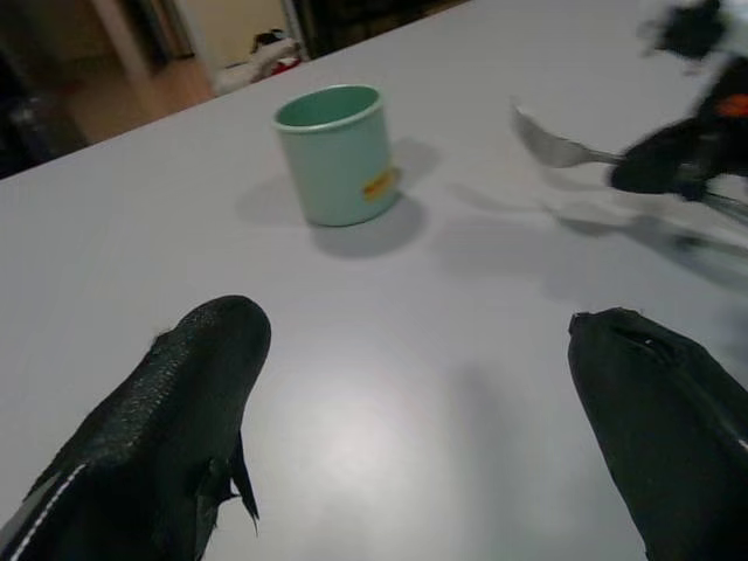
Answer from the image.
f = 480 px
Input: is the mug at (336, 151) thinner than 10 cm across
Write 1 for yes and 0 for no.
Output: 1
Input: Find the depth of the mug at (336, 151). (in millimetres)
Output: ~306 mm
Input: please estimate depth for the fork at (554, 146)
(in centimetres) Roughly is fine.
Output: ~31 cm
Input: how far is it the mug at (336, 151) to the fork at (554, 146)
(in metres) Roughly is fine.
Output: ~0.14 m
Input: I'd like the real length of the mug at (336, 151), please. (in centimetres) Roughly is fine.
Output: ~11 cm
